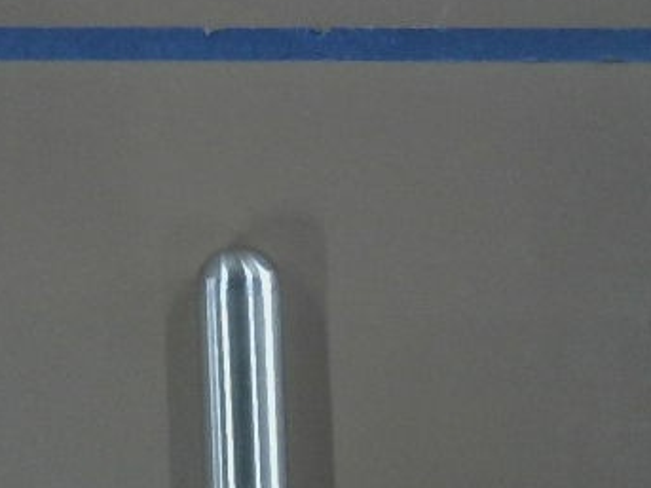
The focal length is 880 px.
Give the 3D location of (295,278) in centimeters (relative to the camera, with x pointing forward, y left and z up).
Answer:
(26.4, 0.9, -1.0)

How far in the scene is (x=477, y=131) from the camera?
0.869 ft

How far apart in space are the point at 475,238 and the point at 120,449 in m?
0.125

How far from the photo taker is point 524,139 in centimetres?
26.6

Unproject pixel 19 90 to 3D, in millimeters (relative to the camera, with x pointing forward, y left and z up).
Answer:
(258, 89, 45)

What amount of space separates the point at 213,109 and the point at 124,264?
0.053m

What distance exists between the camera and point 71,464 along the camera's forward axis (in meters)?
0.264

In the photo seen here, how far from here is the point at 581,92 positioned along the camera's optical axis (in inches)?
10.47

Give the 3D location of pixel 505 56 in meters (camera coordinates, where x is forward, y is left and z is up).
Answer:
(0.264, -0.053, 0.055)

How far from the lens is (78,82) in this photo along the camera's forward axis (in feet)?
0.850

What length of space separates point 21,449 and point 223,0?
14.7 centimetres

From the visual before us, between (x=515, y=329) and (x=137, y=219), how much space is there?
118 millimetres

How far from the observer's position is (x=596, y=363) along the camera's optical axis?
0.269m

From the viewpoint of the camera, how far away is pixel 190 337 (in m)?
0.263

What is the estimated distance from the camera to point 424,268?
26.6cm

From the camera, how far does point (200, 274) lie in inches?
10.08

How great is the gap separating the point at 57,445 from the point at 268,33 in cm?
13.9

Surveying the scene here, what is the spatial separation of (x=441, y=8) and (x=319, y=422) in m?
0.128
